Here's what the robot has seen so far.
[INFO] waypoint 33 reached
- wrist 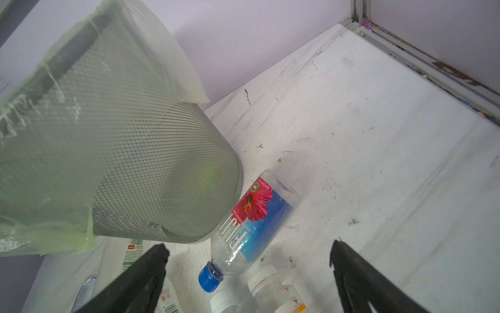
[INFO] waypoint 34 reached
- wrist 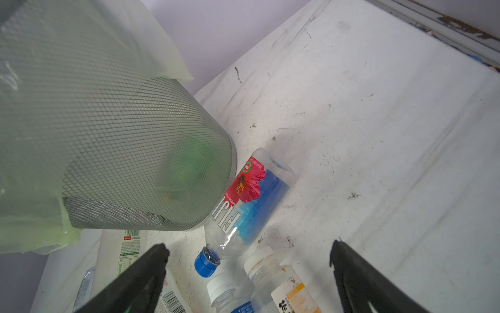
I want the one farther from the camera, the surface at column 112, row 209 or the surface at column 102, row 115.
surface at column 112, row 209
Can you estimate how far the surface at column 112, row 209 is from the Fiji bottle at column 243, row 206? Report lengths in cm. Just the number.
14.4
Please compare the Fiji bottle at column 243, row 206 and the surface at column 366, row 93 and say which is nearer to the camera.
Fiji bottle at column 243, row 206
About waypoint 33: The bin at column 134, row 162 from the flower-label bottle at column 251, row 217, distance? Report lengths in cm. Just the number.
15.0
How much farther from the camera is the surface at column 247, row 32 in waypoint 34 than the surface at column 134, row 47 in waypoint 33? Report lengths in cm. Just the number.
30.0
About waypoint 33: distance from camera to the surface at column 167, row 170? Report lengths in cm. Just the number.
20.6
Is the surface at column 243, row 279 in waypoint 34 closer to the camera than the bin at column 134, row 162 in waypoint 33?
nope
